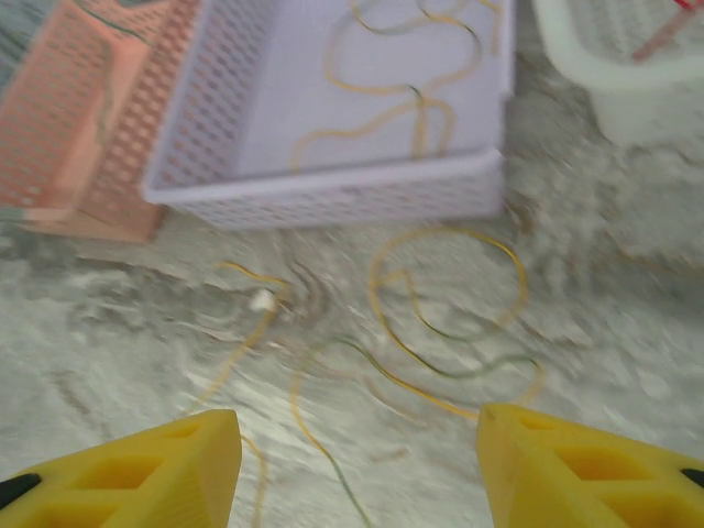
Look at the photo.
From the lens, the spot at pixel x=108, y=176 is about 35.9 cm away.
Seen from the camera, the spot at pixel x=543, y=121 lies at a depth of 30.0 cm.
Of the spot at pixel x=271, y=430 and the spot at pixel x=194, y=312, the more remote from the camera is the spot at pixel x=194, y=312.
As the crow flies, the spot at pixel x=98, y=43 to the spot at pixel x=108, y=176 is 29.4 cm.
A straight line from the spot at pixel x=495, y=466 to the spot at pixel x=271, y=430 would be 23.8 cm long.
